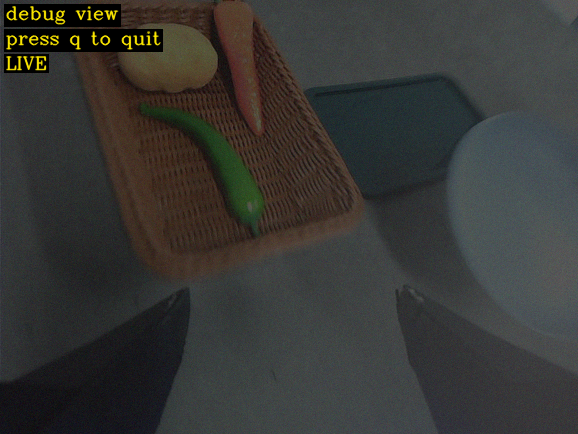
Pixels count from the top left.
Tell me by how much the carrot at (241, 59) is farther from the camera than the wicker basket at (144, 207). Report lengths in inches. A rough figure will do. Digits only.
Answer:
5
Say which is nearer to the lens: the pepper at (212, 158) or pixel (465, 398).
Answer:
pixel (465, 398)
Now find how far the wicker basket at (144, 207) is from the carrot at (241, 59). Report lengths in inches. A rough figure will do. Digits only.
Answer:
8
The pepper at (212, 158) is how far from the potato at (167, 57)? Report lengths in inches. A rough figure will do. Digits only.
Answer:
4
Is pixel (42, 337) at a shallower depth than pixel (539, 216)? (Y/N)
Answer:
Y.
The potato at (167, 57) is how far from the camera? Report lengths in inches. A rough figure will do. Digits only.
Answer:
15
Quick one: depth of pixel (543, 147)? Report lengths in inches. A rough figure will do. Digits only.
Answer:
16
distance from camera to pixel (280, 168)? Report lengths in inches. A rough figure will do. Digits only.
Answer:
16
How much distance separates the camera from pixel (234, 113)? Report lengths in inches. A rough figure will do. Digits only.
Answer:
17
